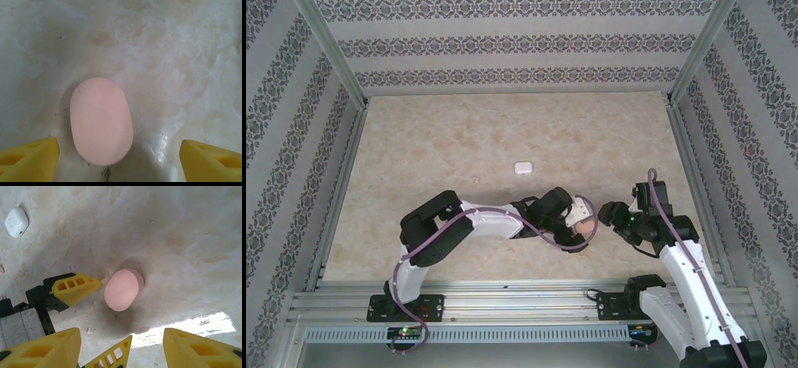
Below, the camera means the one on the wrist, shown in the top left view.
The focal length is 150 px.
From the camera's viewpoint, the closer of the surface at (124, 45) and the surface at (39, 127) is the surface at (39, 127).
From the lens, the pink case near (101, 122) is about ten centimetres away.
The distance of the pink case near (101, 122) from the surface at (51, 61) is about eight centimetres.
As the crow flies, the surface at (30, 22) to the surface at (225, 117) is twenty-one centimetres.
